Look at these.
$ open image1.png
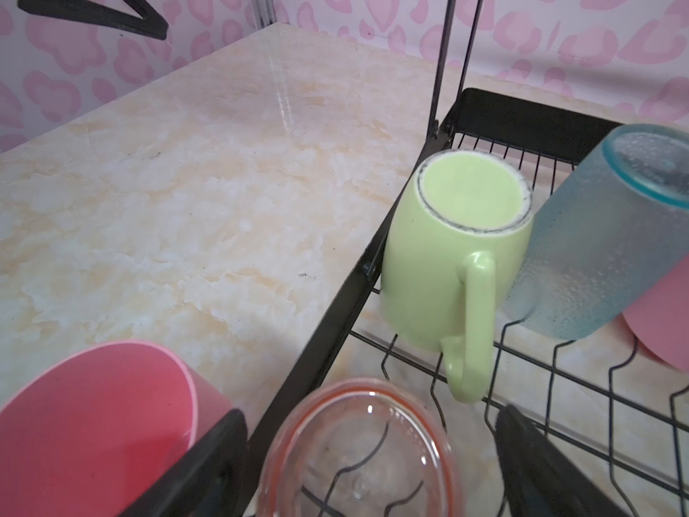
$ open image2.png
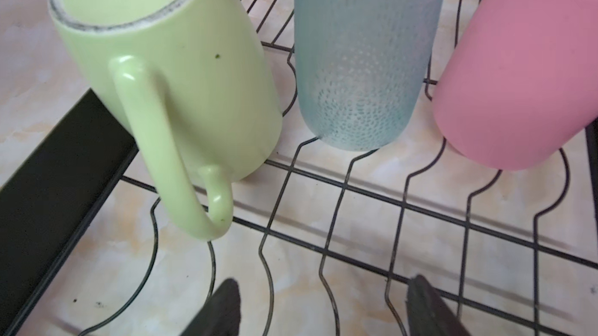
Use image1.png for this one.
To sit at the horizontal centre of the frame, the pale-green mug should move left.
